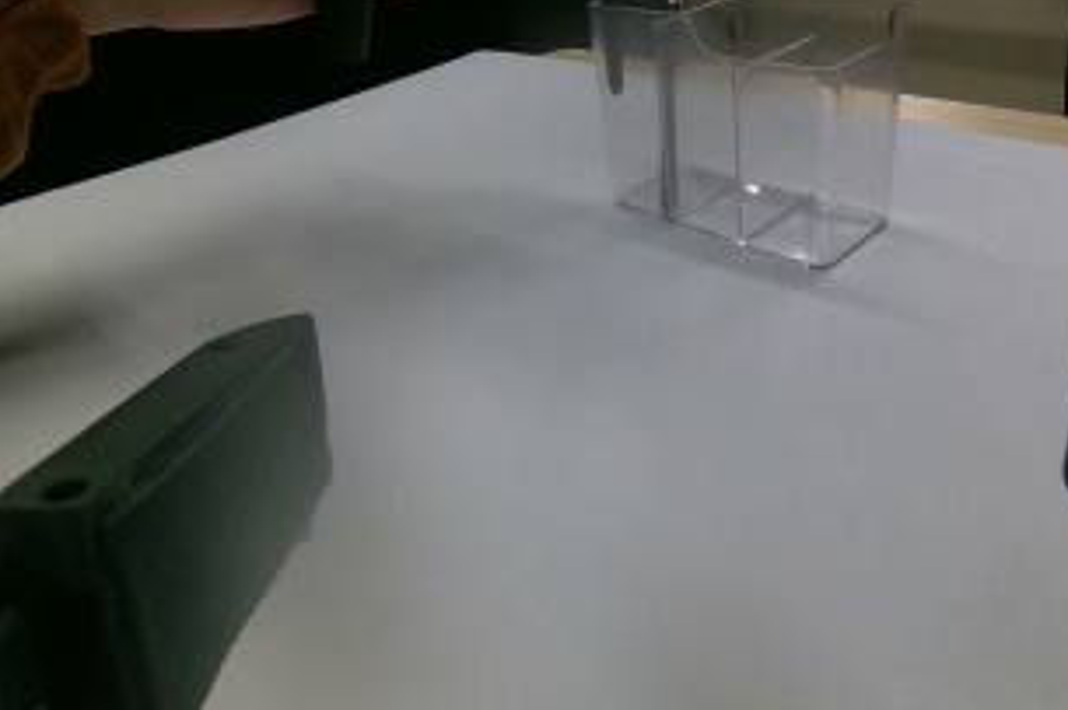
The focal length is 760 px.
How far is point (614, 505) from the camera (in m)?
0.22
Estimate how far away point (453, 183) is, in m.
0.44
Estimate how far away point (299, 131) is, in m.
0.56
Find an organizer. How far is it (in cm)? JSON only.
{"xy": [747, 78], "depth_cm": 29.4}
